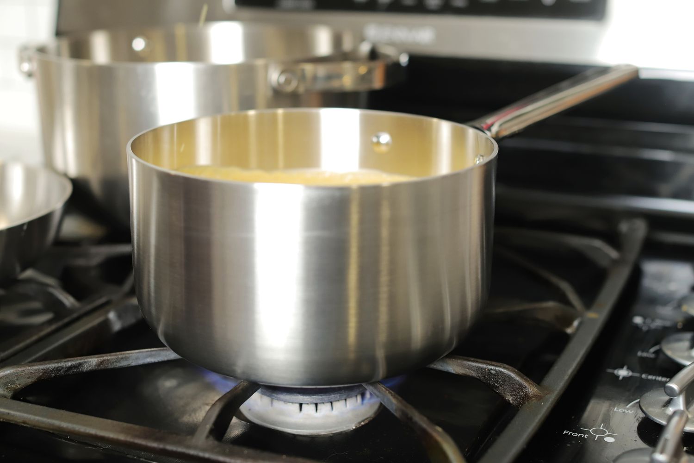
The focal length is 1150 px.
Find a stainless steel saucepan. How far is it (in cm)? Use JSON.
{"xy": [322, 239], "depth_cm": 52.6}
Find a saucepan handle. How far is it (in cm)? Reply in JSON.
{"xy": [554, 101], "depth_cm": 70.8}
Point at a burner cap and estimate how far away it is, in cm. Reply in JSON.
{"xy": [311, 409], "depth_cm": 60.1}
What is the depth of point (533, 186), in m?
0.90
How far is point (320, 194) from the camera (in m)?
0.52
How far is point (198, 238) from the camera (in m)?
0.54
